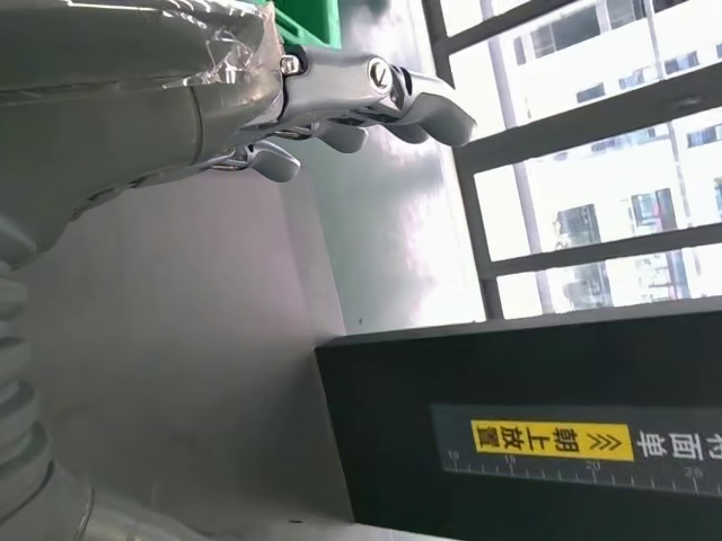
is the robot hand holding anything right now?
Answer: no, the fingers look empty and don't seem to be gripping anything.
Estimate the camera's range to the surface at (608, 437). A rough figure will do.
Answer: The depth is 0.27 m.
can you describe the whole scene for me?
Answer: a grey robotic hand reaches in from the upper left, in front of plain pale surfaces. a black object with a ruler scale and chinese labels sits at the lower right, and there's a barred window with a building outside at the upper right. part of something green shows at the top.
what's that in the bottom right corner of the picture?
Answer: it's a black box-like object or machine with a ruler scale and a yellow label with chinese writing on it.
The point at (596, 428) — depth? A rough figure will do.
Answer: I'd estimate 0.27 m.
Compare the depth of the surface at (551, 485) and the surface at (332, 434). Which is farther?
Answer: The surface at (332, 434) is more distant.
